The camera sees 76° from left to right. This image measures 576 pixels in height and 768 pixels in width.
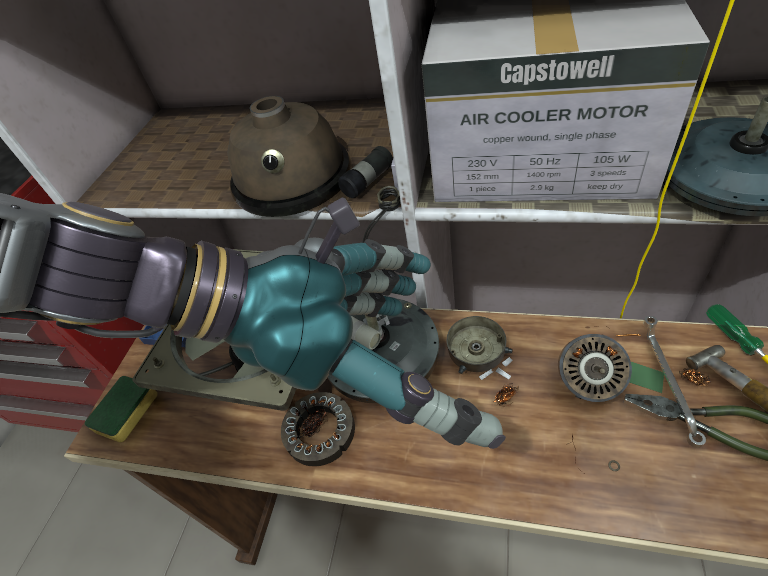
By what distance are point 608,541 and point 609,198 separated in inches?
17.40

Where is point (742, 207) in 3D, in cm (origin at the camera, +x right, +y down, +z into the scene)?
(43.1, -9.7, 58.8)

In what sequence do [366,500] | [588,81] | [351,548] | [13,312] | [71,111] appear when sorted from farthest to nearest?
[351,548], [71,111], [366,500], [588,81], [13,312]

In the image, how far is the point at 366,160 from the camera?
2.510 ft

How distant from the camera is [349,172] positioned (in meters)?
0.748

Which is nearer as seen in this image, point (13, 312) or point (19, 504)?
point (13, 312)

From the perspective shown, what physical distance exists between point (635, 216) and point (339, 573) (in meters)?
1.140

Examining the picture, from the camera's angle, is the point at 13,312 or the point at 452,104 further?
the point at 452,104

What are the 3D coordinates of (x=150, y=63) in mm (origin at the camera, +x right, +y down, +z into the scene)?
(-480, -462, 1006)

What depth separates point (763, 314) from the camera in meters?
0.902

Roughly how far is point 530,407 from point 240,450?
43.8cm

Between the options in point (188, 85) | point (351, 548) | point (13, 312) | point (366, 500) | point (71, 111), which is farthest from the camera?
point (351, 548)

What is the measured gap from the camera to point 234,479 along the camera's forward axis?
2.336 feet

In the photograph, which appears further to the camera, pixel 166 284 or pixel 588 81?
pixel 588 81

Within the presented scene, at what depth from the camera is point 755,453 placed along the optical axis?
2.031 ft

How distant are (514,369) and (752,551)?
345 mm

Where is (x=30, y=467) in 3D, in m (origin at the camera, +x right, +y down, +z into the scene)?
(-1.174, 0.596, 1.623)

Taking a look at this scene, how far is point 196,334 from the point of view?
40.9 cm

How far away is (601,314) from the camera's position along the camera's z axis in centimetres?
133.0

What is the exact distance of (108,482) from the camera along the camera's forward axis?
1.545 meters

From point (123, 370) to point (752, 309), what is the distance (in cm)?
118.4

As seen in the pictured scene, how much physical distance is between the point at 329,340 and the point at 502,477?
15.13 inches

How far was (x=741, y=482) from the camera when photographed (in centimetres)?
61.0
